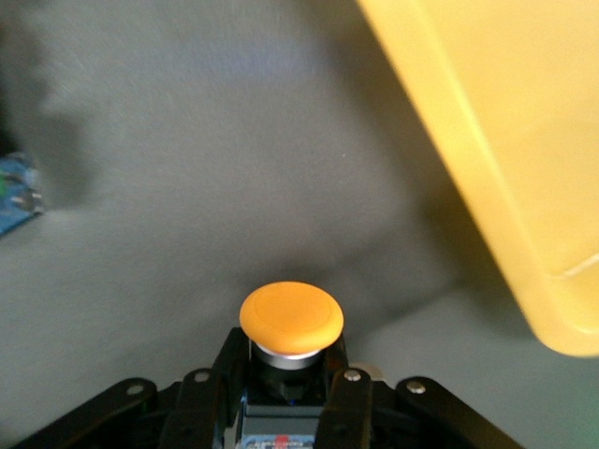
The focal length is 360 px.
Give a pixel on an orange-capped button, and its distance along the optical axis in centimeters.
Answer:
(291, 318), 13.5 centimeters

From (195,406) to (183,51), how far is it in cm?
11.7

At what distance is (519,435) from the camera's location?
224 mm

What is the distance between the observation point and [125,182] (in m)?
0.14

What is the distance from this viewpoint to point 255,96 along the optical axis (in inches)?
5.42

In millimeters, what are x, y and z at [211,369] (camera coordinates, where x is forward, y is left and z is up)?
(121, 30, -49)

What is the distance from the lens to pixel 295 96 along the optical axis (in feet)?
0.46

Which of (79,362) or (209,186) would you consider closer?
(209,186)

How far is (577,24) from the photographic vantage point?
0.459ft

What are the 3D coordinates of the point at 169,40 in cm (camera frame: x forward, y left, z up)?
(12.8, 4.7, 6.6)

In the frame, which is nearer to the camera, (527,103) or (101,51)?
(101,51)

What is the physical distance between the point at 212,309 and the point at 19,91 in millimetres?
113

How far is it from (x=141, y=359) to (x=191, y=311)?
0.04 meters

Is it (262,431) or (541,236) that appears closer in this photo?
(262,431)

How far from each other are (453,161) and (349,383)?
0.08m

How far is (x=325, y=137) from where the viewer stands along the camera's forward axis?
14.6 cm

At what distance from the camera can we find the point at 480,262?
175 mm

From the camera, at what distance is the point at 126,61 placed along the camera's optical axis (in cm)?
12.9
